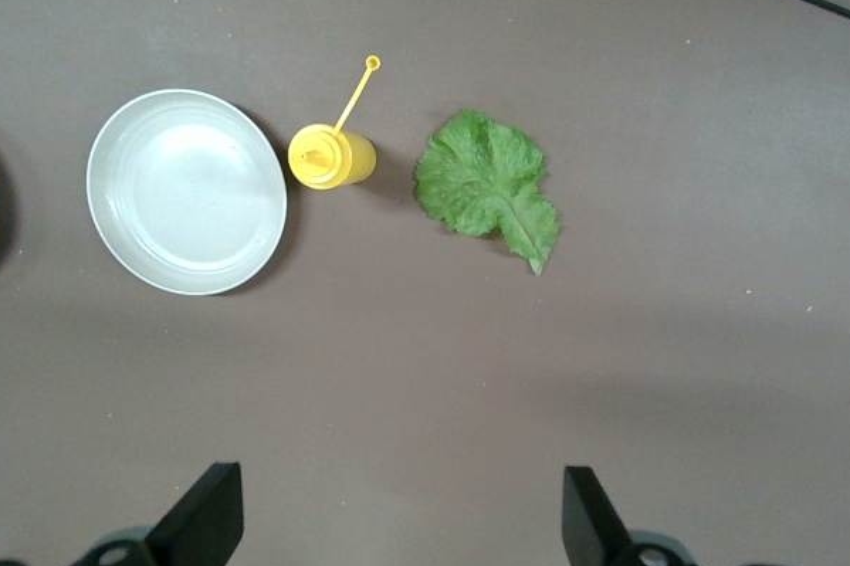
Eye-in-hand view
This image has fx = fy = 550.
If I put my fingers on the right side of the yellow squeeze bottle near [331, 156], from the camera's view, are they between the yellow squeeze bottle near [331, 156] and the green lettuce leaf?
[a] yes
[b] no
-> [a]
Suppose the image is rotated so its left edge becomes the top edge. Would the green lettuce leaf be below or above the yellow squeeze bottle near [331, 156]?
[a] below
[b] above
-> [a]
